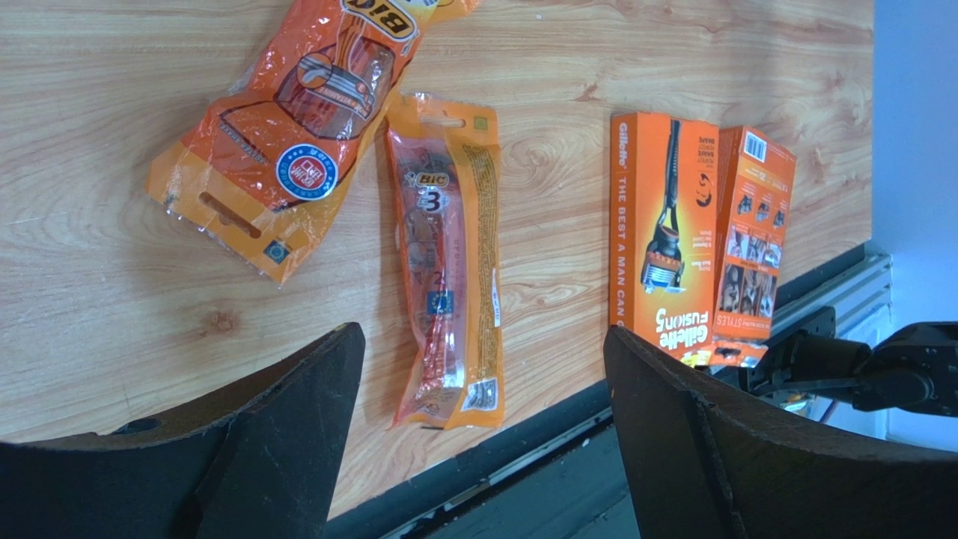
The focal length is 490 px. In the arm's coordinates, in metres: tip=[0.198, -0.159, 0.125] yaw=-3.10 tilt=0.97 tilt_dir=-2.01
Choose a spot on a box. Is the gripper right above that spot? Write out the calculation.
Box: at (663, 156)
Spot straight below the gripper: (353, 299)
Error right in the picture ≈ 0.215 m
Error up in the picture ≈ 0.094 m
Picture right, in the arm's axes = (cos(yaw), sin(yaw)) = (cos(-3.10), sin(-3.10)) = (-0.999, -0.042)
Picture up, in the arm's axes = (-sin(yaw), cos(yaw)) = (0.042, -0.999)
Move = error right × picture right + error up × picture up = 0.215 × (-0.999, -0.042) + 0.094 × (0.042, -0.999) = (-0.211, -0.103) m
New position = tip + move = (0.198, -0.159) + (-0.211, -0.103) = (-0.013, -0.262) m
Length of the move = √((-0.211)² + (-0.103)²) = 0.235 m
Lined up (within 0.02 m)? 0.235 ≥ 0.02, so no
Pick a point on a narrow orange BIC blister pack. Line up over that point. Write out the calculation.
Narrow orange BIC blister pack: at (444, 132)
Spot straight below the gripper: (353, 299)
Error right in the picture ≈ 0.049 m
Error up in the picture ≈ 0.091 m
Picture right, in the arm's axes = (cos(yaw), sin(yaw)) = (cos(-3.10), sin(-3.10)) = (-0.999, -0.042)
Picture up, in the arm's axes = (-sin(yaw), cos(yaw)) = (0.042, -0.999)
Move = error right × picture right + error up × picture up = 0.049 × (-0.999, -0.042) + 0.091 × (0.042, -0.999) = (-0.045, -0.093) m
New position = tip + move = (0.198, -0.159) + (-0.045, -0.093) = (0.153, -0.252) m
Length of the move = √((-0.045)² + (-0.093)²) = 0.103 m
Lined up to begin with (within 0.02 m)? 0.103 ≥ 0.02, so no
